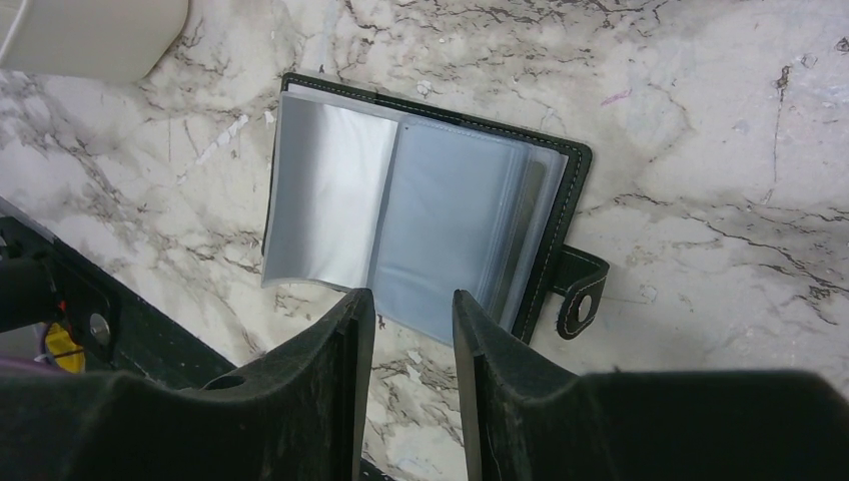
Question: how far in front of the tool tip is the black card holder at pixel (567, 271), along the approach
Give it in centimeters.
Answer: 2.6 cm

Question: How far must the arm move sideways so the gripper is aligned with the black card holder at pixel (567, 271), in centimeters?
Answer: right 6.4 cm

